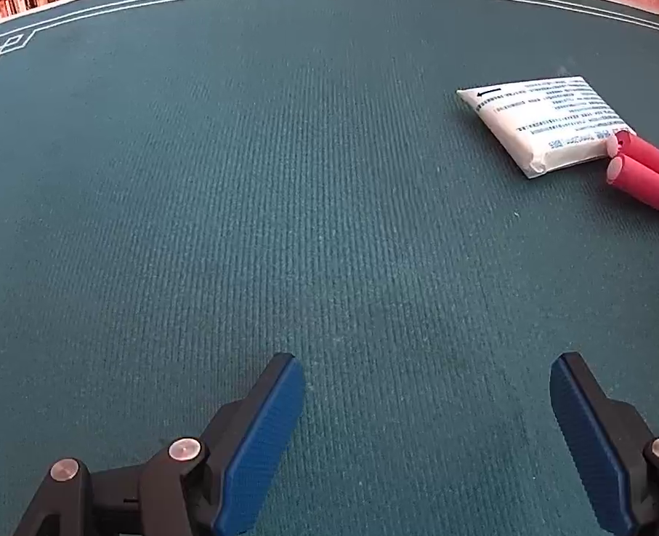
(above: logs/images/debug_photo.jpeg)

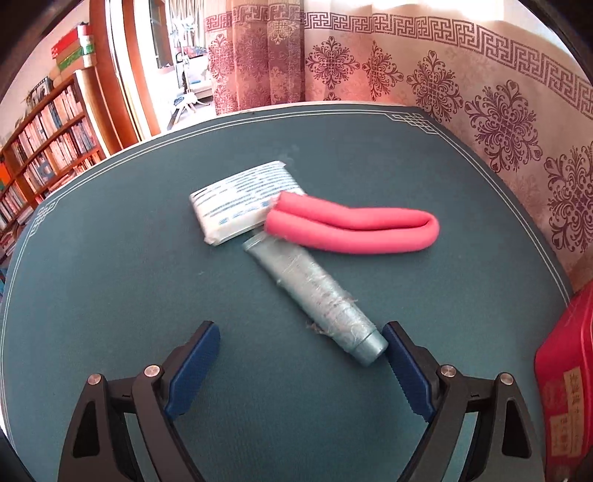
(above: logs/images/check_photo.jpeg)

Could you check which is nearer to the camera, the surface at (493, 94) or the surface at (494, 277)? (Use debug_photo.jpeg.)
surface at (494, 277)
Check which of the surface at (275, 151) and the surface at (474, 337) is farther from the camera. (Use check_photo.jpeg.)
surface at (275, 151)
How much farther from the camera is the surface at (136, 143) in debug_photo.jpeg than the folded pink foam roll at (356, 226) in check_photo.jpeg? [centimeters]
5
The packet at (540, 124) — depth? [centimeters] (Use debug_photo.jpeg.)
17
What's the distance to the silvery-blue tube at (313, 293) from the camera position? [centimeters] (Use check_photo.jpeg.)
12
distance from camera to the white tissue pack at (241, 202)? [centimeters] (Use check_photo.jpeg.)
14
